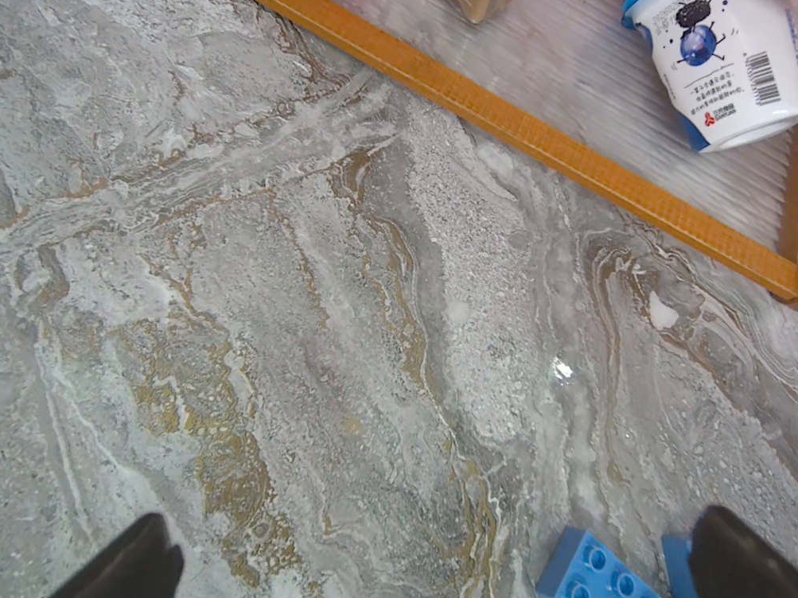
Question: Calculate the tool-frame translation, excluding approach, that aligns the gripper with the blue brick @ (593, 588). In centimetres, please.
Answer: right: 6.9 cm and down: 14.8 cm

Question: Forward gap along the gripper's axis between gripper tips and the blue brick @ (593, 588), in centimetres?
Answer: 8.0 cm

